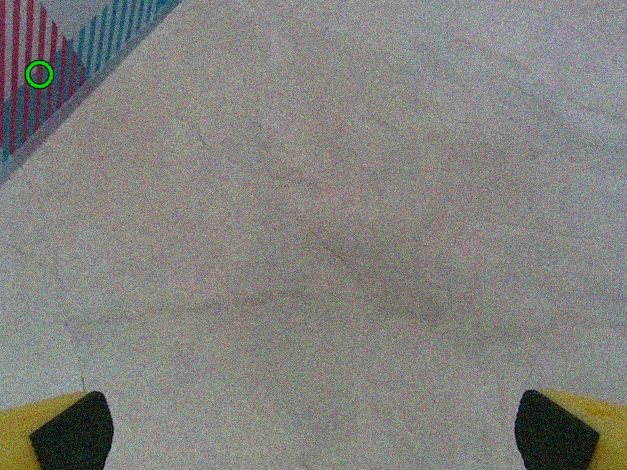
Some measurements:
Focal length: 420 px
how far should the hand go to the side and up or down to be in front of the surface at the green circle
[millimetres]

Left by 189 millimeters and up by 60 millimeters.

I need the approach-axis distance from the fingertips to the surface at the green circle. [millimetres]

~247 millimeters.

